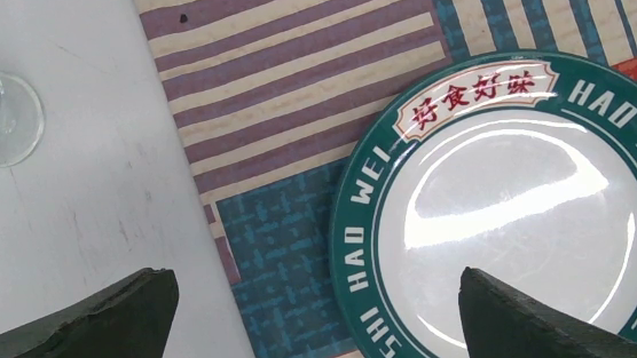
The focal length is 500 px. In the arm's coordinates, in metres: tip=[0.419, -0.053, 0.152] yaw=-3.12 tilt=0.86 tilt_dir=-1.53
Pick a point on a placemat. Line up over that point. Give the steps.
Placemat: pixel (299, 23)
Spot straight below the gripper: (322, 244)
Gap right in the image ≈ -0.013 m
Gap up in the image ≈ 0.124 m
Image right, in the arm's axes = (cos(yaw), sin(yaw)) = (cos(-3.12), sin(-3.12)) = (-1.000, -0.022)
Image up, in the arm's axes = (-sin(yaw), cos(yaw)) = (0.022, -1.000)
Move = gap right · image right + gap up · image up = -0.013 · (-1.000, -0.022) + 0.124 · (0.022, -1.000) = (0.016, -0.124) m
Target = tip + move = (0.419, -0.053) + (0.016, -0.124) = (0.435, -0.177) m
Distance to move = √(0.016² + (-0.124)²) = 0.125 m
Lined up before the move (within 0.02 m)? 0.125 ≥ 0.02, so no
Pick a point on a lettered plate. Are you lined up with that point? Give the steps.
Lettered plate: pixel (528, 174)
Spot straight below the gripper: (322, 244)
Gap right in the image ≈ 0.112 m
Gap up in the image ≈ 0.039 m
Image right, in the arm's axes = (cos(yaw), sin(yaw)) = (cos(-3.12), sin(-3.12)) = (-1.000, -0.022)
Image up, in the arm's axes = (-sin(yaw), cos(yaw)) = (0.022, -1.000)
Move = gap right · image right + gap up · image up = 0.112 · (-1.000, -0.022) + 0.039 · (0.022, -1.000) = (-0.111, -0.041) m
Target = tip + move = (0.419, -0.053) + (-0.111, -0.041) = (0.308, -0.094) m
Distance to move = √((-0.111)² + (-0.041)²) = 0.118 m
Lined up (within 0.02 m)? 0.118 ≥ 0.02, so no
